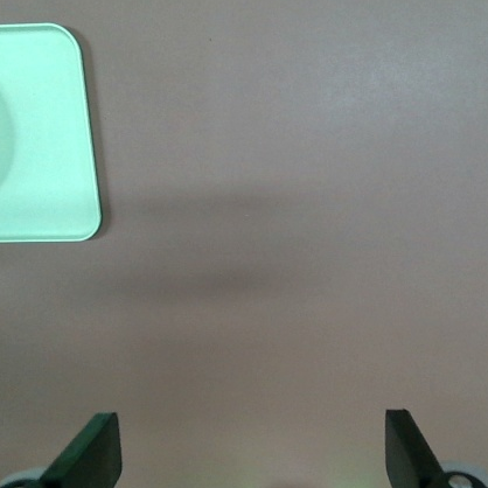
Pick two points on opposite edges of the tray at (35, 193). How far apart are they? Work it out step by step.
Real span ≈ 26.9 cm
Opposite edges: (0, 26), (3, 241)
Apparent span = √((3 − 0)² + (241 − 26)²) = 215 px
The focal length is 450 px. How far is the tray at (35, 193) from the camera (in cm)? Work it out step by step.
Distance from the camera = focal length × real span ÷ apparent span = 450 × 26.9 ÷ 215 = 56.3 cm
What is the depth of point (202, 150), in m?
0.567
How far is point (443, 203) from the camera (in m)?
0.568
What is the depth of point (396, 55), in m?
0.527
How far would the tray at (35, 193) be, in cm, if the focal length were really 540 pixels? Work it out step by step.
Distance from the camera = focal length × real span ÷ apparent span = 540 × 26.9 ÷ 215 = 67.6 cm
